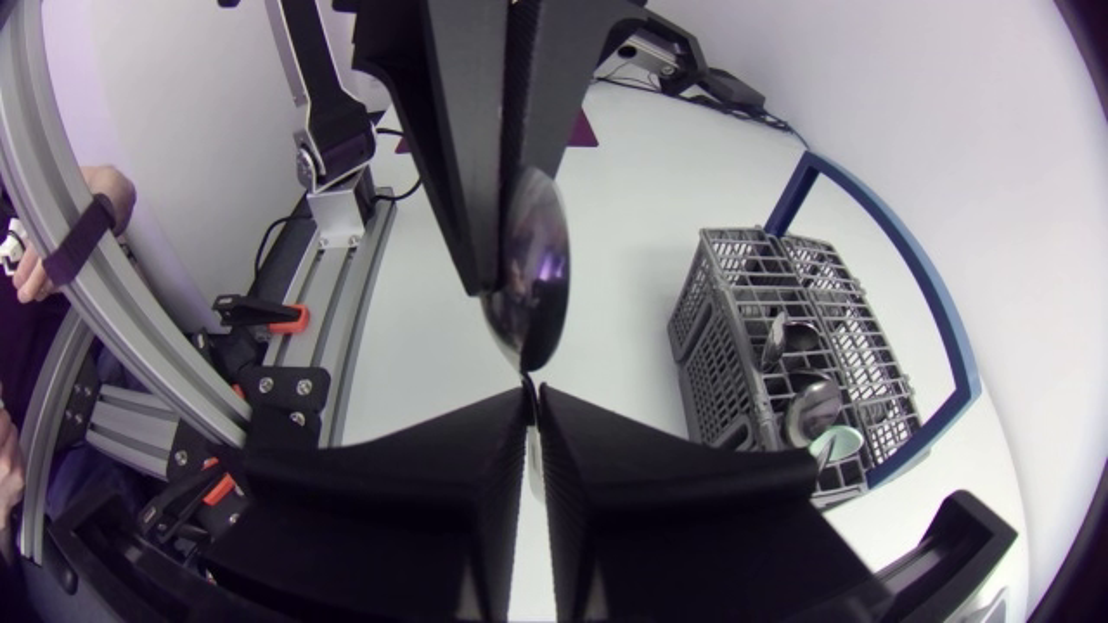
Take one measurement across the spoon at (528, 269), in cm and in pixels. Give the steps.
Actual size ≈ 1.3 cm
Edge pixels: (502, 262), (568, 281)
Apparent size = √((568 - 502)² + (281 - 262)²) = 69 px
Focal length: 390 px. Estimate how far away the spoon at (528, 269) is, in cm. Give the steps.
Depth = focal length × actual size / apparent size = 390 × 1.3 / 69 = 7.3 cm
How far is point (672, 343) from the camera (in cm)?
35.9
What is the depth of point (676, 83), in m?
0.127
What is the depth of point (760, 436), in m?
0.186
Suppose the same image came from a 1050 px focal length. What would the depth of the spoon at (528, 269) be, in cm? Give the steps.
Depth = focal length × actual size / apparent size = 1050 × 1.3 / 69 = 19.8 cm
